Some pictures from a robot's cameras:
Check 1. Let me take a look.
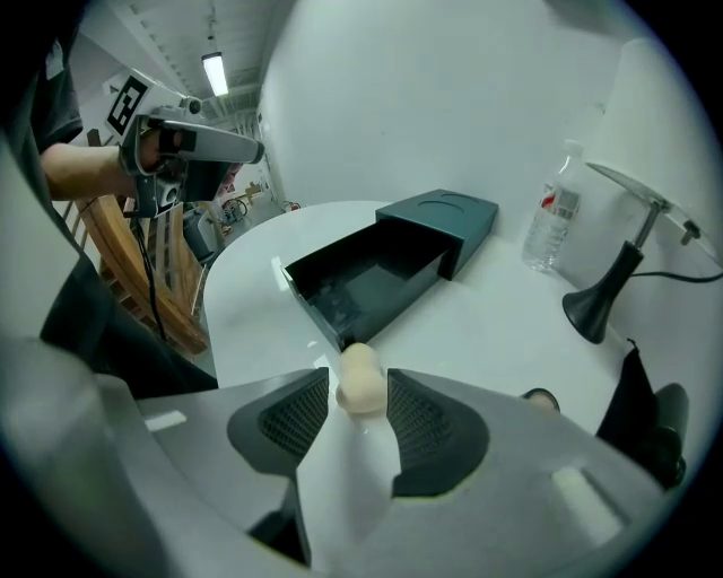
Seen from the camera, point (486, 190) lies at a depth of 0.295 metres.
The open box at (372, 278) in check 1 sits 0.243 metres from the camera.
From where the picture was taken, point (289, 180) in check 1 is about 1.769 metres away.
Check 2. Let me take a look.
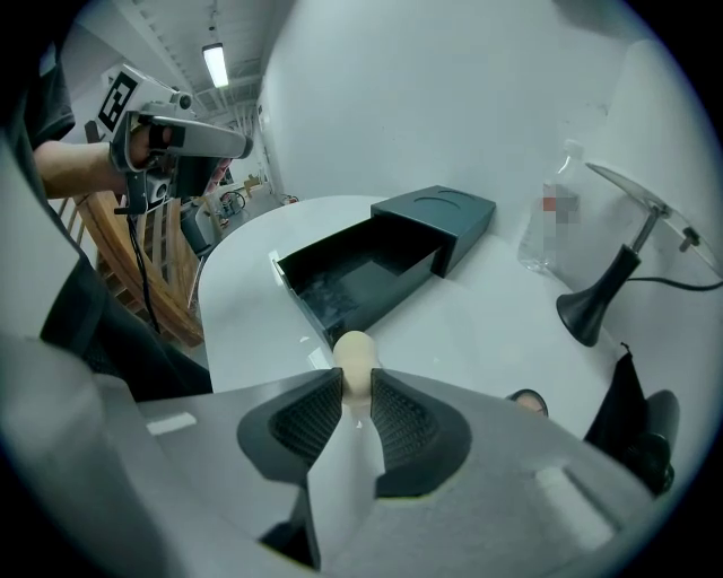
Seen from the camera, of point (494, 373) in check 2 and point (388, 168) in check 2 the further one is point (388, 168) in check 2.
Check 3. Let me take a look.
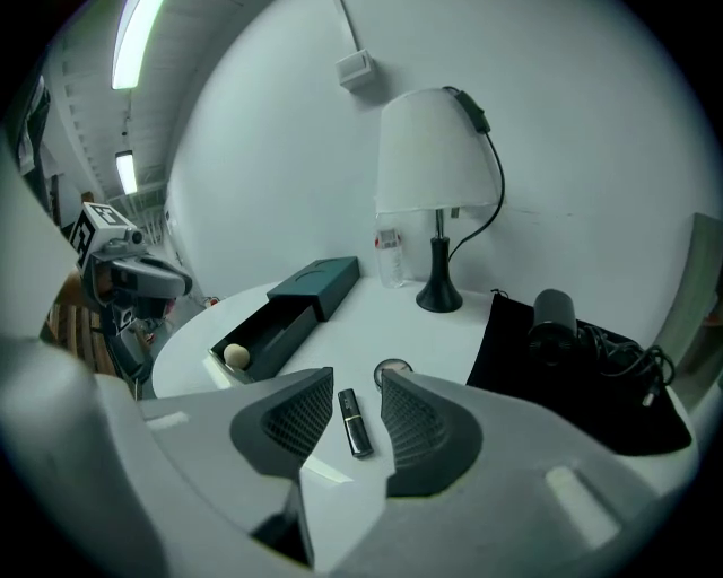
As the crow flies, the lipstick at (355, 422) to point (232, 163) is 1.074 metres.
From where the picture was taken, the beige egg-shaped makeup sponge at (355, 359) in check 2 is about 0.117 metres away.
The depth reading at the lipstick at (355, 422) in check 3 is 0.152 metres.
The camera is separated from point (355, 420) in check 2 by 0.122 metres.
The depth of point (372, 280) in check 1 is 0.240 metres.
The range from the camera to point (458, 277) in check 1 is 0.237 metres.
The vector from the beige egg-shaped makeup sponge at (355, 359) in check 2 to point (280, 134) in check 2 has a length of 2.343 metres.
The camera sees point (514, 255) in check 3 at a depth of 0.300 metres.
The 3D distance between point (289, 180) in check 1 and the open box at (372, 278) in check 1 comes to 2.160 metres.
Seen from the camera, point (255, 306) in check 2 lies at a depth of 0.217 metres.
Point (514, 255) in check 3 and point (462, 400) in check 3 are 0.402 metres apart.
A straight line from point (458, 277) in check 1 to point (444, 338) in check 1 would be 0.113 metres long.
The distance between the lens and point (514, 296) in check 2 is 0.200 metres.
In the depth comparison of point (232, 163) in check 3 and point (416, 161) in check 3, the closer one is point (416, 161) in check 3.
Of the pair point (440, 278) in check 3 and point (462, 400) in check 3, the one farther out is point (440, 278) in check 3.
